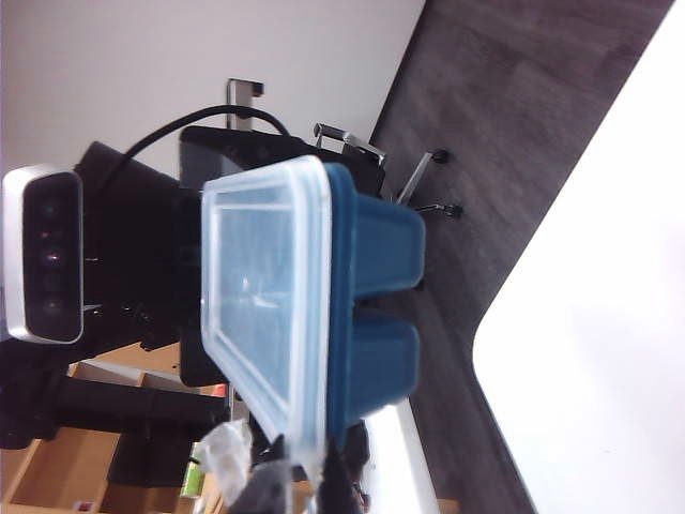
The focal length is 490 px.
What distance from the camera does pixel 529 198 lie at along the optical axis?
1.703 meters

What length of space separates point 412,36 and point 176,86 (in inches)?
62.52

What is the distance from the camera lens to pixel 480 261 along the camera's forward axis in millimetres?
1910

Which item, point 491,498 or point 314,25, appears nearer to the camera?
point 491,498

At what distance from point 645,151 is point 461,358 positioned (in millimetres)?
1540

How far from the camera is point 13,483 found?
2.610 metres

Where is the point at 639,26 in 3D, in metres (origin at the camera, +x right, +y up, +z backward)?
(0.841, 0.662, -1.407)

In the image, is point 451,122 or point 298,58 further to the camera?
point 298,58

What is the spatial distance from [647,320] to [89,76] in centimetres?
328.1

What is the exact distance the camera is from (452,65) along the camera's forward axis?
2.666 m

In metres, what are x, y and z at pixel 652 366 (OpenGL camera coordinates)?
(0.217, -0.079, -0.349)

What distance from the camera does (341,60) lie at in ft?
10.502

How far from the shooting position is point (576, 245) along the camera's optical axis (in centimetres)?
45.1

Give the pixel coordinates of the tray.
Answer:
(375, 246)

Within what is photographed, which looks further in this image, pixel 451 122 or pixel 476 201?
pixel 451 122

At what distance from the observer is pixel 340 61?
3.203 m

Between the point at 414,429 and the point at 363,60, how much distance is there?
3.064 metres

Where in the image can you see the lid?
[258,278]

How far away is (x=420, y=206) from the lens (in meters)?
2.602
